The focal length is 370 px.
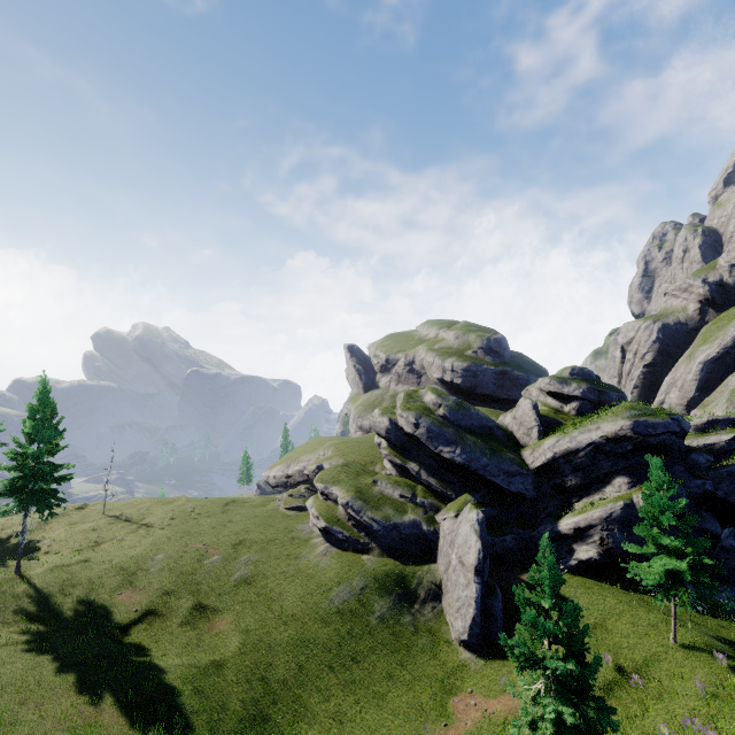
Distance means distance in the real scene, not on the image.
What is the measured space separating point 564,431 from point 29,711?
38167 mm

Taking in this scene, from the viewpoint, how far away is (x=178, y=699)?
19.8 m

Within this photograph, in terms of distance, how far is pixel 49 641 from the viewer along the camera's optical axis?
73.9ft

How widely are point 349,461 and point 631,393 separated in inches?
1916

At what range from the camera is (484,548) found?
94.1 feet

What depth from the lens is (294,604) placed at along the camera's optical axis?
93.9ft

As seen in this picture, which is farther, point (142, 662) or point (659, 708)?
point (142, 662)

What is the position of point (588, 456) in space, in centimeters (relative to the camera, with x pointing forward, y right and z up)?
(2991, 1799, -724)

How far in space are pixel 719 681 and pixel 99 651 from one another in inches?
1342

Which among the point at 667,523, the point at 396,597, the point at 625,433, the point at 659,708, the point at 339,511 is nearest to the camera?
the point at 659,708

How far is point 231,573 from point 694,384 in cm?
6310

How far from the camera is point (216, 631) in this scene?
26172 mm

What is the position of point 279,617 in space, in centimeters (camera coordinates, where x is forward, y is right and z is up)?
(2748, -657, -1868)

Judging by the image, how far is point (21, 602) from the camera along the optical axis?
25.2m

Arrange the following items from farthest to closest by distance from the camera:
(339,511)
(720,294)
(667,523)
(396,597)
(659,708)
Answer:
(720,294)
(339,511)
(396,597)
(667,523)
(659,708)

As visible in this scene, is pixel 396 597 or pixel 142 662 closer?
pixel 142 662

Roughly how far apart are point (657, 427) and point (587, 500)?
7.87 meters

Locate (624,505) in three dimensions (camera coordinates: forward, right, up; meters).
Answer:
(26.97, 18.84, -10.16)

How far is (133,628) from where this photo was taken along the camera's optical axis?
82.8ft

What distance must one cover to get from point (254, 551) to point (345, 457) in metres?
16.8

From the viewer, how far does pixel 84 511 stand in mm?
45562

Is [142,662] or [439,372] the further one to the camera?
[439,372]

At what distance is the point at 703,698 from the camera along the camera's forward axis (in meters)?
17.9
